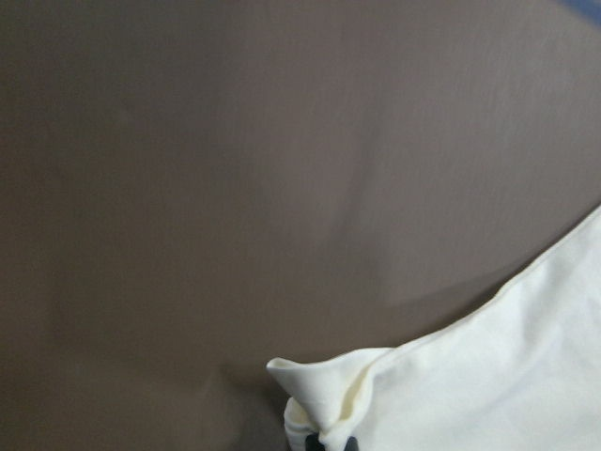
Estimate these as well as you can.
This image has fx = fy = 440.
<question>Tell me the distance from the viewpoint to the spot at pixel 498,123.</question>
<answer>Around 6.9 inches.</answer>
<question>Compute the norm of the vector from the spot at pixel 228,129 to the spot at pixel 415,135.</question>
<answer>Around 2.9 inches, point to point.</answer>
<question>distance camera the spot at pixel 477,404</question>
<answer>I'd say 6.8 inches.</answer>
